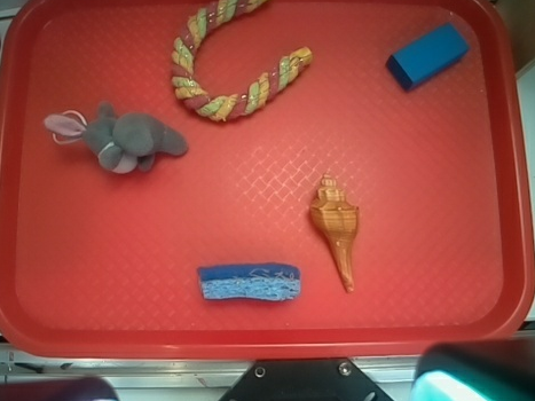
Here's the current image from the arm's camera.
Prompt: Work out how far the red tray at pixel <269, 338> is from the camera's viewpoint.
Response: 27.2 centimeters

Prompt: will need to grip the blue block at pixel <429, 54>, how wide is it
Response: 3.2 centimeters

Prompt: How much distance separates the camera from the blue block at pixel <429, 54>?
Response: 29.8 centimeters

